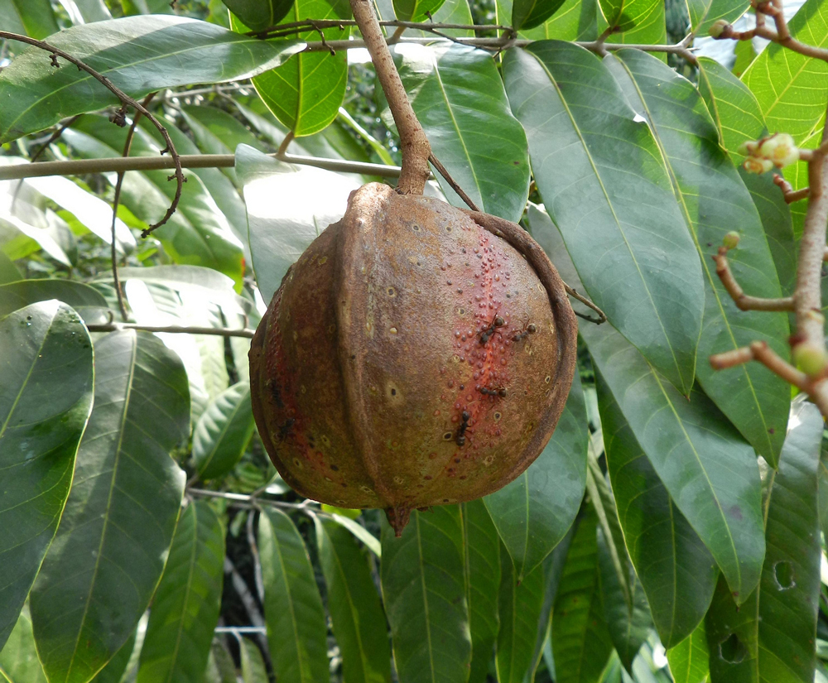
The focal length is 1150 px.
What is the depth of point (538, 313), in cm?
29.8
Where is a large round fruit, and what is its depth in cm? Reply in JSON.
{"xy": [411, 357], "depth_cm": 28.1}
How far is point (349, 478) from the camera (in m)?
0.293
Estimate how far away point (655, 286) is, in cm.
34.0
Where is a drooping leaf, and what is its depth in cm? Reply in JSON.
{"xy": [710, 225], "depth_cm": 37.3}
